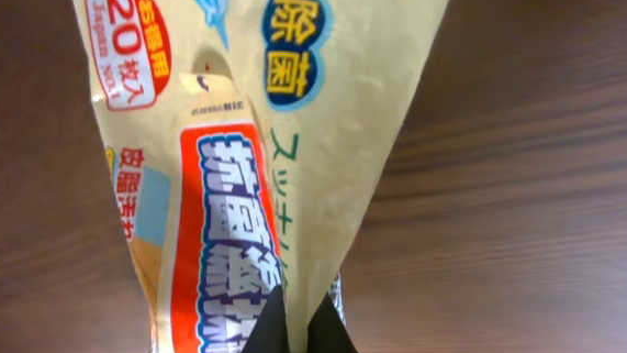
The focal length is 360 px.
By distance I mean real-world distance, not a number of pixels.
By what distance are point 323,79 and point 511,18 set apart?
0.211 feet

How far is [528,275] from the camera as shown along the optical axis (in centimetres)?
13.8

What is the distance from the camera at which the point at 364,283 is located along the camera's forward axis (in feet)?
0.52

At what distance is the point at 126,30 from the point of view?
139 millimetres

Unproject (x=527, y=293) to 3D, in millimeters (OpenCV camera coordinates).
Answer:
(84, 46, 141)

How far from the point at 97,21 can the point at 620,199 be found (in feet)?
0.67

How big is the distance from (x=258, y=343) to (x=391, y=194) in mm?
91

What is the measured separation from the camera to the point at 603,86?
0.11 meters

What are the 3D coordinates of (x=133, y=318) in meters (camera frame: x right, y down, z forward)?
(-0.108, 0.085, 0.208)

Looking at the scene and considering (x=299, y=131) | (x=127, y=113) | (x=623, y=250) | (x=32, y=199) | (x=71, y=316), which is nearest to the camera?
(x=299, y=131)

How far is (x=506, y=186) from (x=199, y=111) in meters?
0.12

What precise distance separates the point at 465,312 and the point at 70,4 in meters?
0.21

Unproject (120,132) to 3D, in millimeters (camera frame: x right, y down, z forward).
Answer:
(-84, -19, 152)

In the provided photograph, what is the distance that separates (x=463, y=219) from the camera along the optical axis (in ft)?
0.45

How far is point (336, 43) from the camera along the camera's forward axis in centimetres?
10.2

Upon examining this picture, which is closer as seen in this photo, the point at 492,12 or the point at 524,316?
the point at 492,12

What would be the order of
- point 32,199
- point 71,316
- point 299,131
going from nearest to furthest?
1. point 299,131
2. point 32,199
3. point 71,316

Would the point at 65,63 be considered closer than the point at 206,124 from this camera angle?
No

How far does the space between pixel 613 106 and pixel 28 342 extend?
0.36 metres

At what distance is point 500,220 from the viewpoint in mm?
134

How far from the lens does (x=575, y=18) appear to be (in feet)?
0.35

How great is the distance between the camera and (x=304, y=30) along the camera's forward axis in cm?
10.1

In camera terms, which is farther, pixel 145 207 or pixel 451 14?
pixel 145 207
